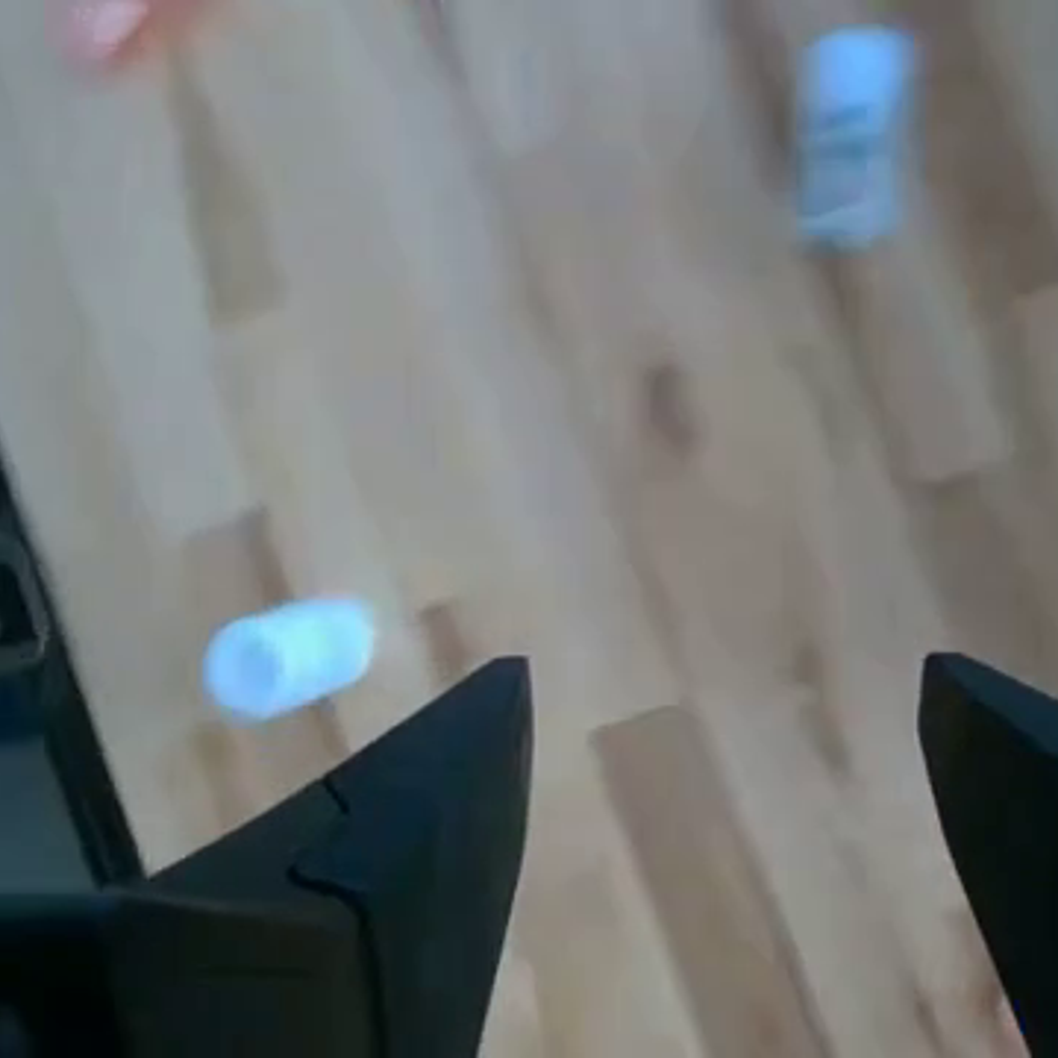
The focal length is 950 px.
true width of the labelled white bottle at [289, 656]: 1.2 in
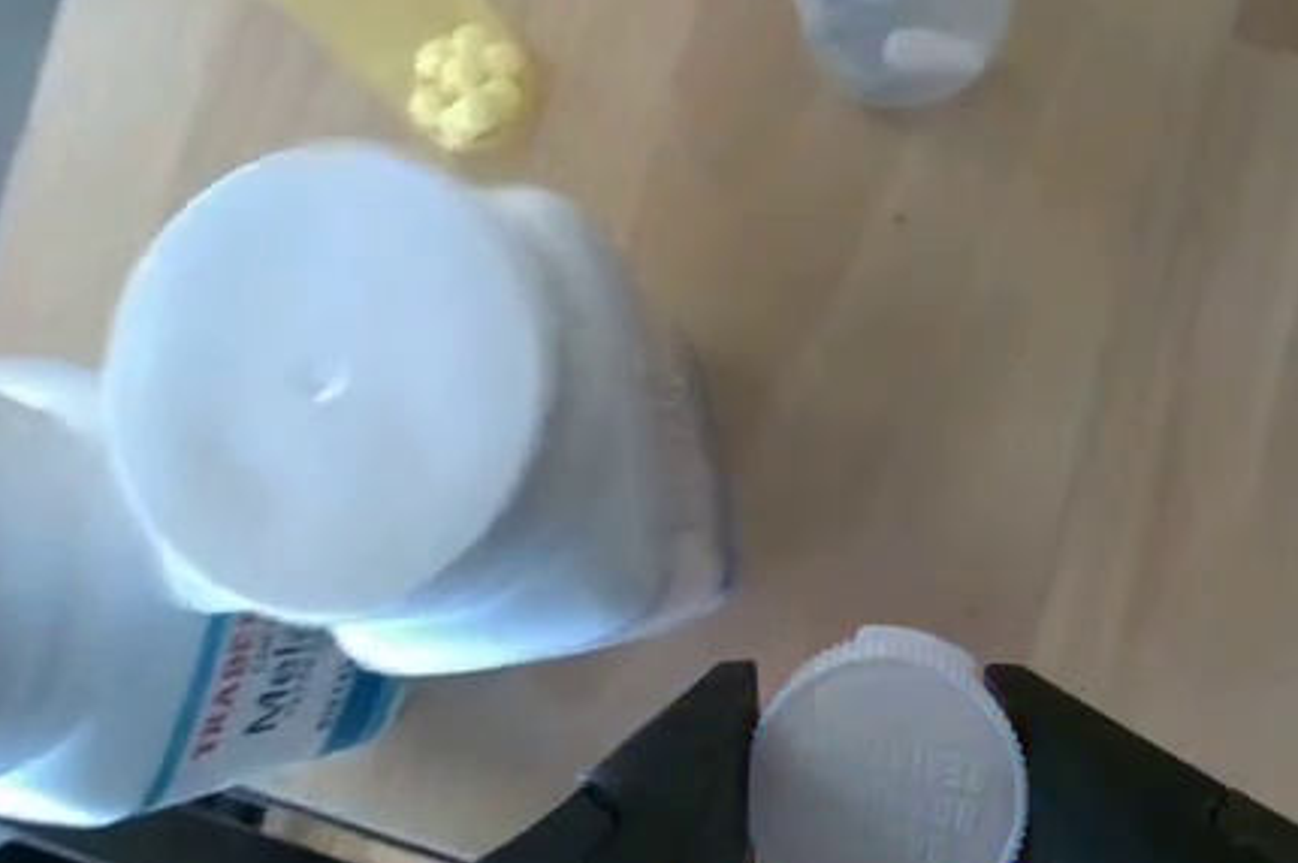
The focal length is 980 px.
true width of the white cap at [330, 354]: 1.5 in
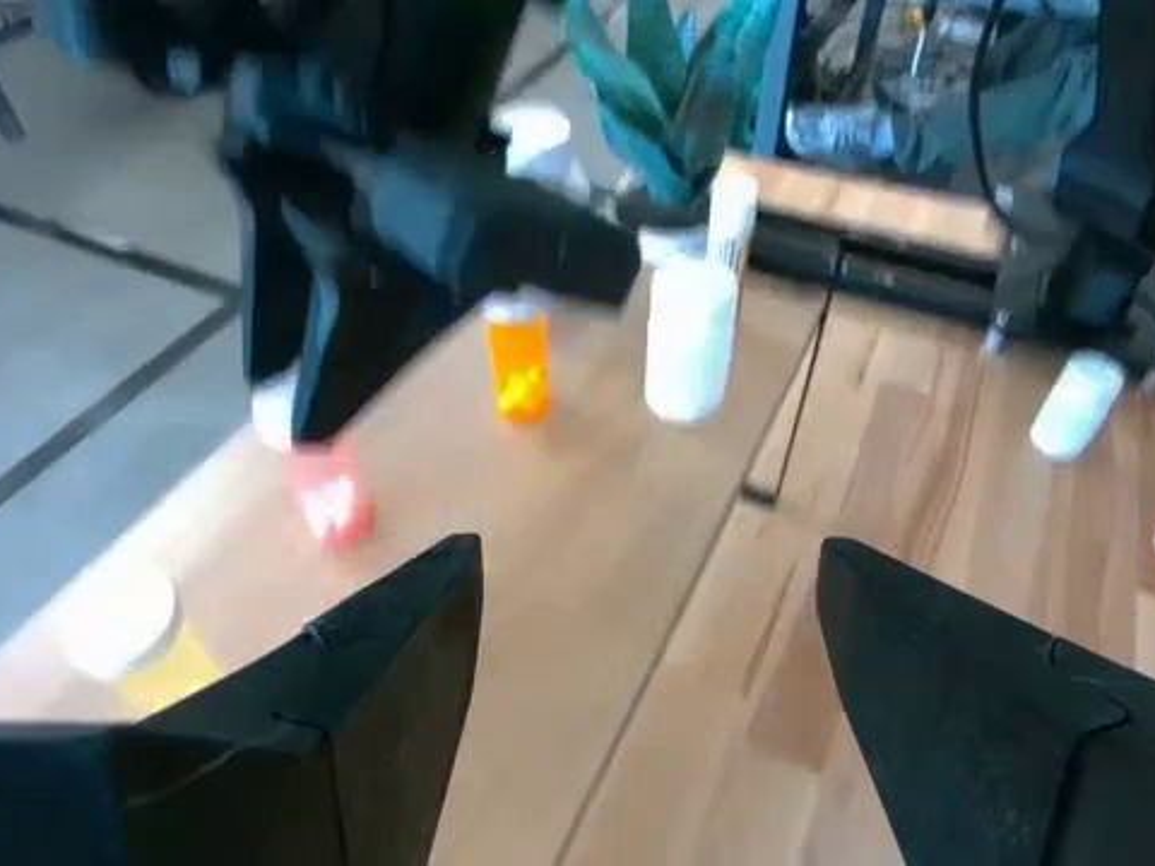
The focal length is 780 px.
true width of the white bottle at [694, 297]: 1.3 in
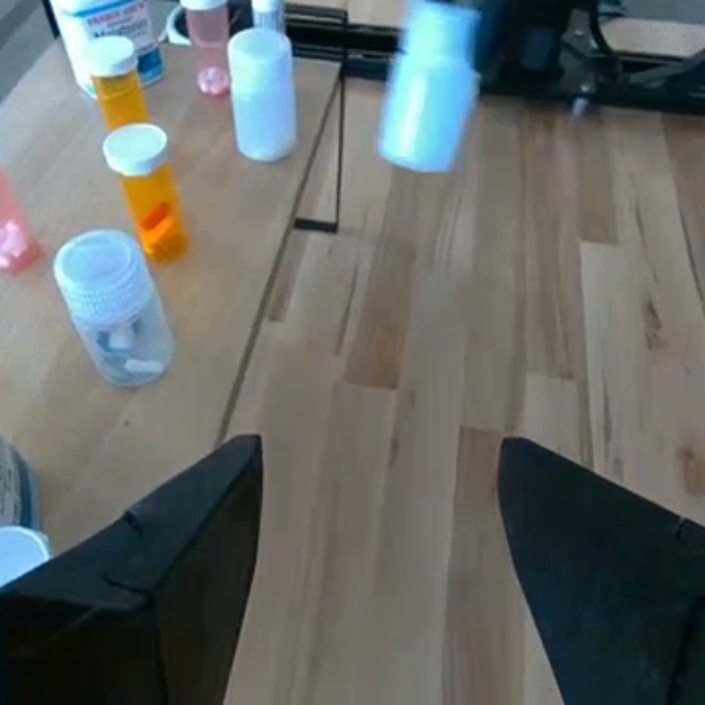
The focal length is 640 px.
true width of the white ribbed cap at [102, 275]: 1.2 in
